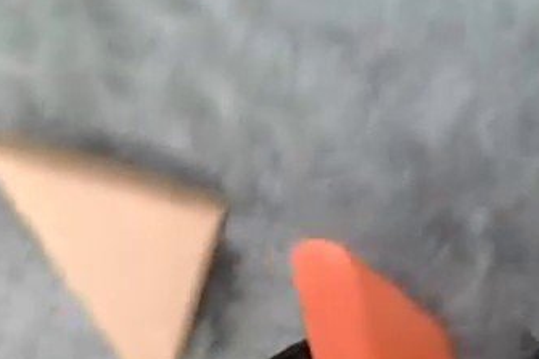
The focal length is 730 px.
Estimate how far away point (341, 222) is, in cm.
11.2
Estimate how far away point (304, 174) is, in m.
0.108
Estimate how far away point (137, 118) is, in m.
0.105
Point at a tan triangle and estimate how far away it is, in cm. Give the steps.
Position in the image: (103, 247)
Endpoints: (62, 274), (191, 182)
Span in pixels = sqrt((191 - 62)^2 + (274 - 182)^2) = 158 px
Actual span: about 2.3 cm
Distance = focal length * actual span / span in pixels = 730 * 2.3 / 158 = 10.6 cm
